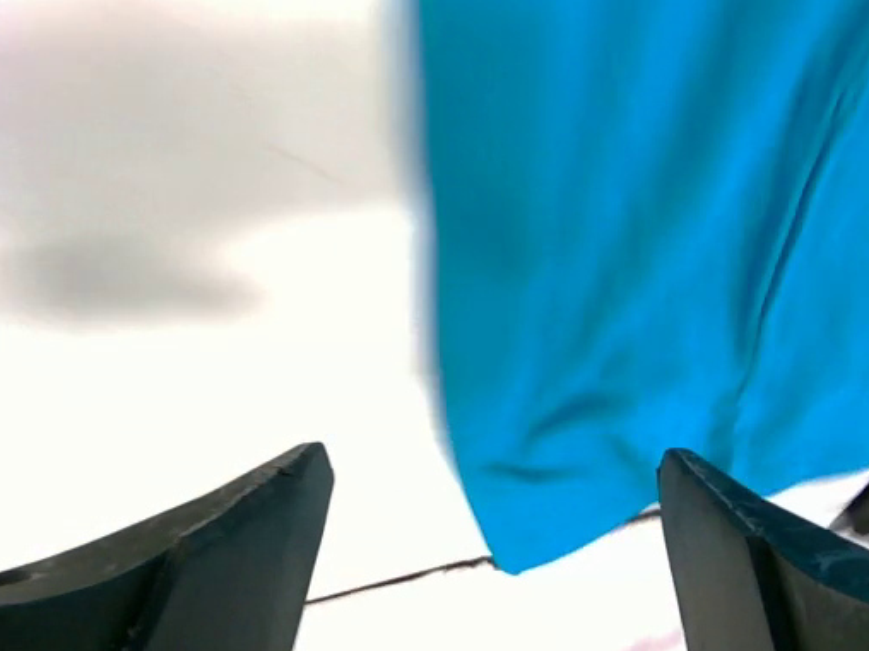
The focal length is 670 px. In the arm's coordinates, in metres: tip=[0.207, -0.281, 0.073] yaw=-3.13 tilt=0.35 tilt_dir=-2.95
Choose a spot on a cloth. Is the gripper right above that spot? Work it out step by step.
Cloth: pixel (731, 192)
Spot straight below the gripper: (430, 309)
Error right in the image ≈ 0.085 m
Error up in the image ≈ 0.021 m
Image right, in the arm's axes = (cos(yaw), sin(yaw)) = (cos(-3.13), sin(-3.13)) = (-1.000, -0.012)
Image up, in the arm's axes = (-sin(yaw), cos(yaw)) = (0.012, -1.000)
Move = error right × image right + error up × image up = 0.085 × (-1.000, -0.012) + 0.021 × (0.012, -1.000) = (-0.085, -0.022) m
Goal = tip + move = (0.207, -0.281) + (-0.085, -0.022) = (0.122, -0.303) m
Length of the move = √((-0.085)² + (-0.022)²) = 0.088 m
Lined up (within 0.02 m)? 0.088 ≥ 0.02, so no
